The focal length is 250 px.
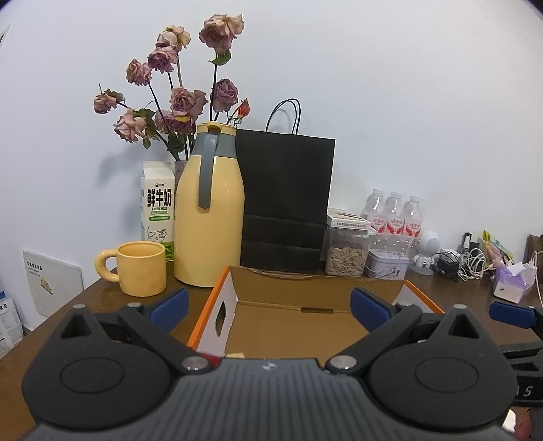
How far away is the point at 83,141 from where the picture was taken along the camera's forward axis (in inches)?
26.10

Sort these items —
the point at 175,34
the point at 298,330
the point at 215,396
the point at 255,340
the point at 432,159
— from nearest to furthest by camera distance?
the point at 215,396 < the point at 255,340 < the point at 298,330 < the point at 175,34 < the point at 432,159

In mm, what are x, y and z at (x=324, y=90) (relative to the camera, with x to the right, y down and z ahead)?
(156, -387, 634)

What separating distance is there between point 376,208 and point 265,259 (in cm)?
35.0

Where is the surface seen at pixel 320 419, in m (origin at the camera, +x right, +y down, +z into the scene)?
(0.010, 0.040, 0.040)

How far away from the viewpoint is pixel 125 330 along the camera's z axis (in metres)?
0.080

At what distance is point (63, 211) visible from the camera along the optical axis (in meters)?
0.711

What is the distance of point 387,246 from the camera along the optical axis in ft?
2.196

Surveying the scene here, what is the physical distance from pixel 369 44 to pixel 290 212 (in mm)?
593

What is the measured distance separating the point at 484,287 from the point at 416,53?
789 millimetres

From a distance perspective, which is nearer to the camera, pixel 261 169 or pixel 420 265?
pixel 261 169

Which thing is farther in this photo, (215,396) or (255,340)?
(255,340)

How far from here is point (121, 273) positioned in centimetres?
39.0

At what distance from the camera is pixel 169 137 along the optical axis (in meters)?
0.548

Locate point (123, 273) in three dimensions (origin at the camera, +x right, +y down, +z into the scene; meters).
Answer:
(-0.257, 0.083, 0.387)

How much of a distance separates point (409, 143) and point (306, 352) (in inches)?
26.09

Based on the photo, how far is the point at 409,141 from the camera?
659mm

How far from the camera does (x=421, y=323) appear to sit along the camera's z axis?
81 mm

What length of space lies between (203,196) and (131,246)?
7.22 inches

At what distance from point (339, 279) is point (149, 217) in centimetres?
42.1

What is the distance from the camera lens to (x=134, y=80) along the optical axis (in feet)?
1.497

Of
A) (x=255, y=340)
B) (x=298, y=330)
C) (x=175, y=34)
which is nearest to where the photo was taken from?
(x=255, y=340)

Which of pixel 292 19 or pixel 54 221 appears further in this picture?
pixel 54 221
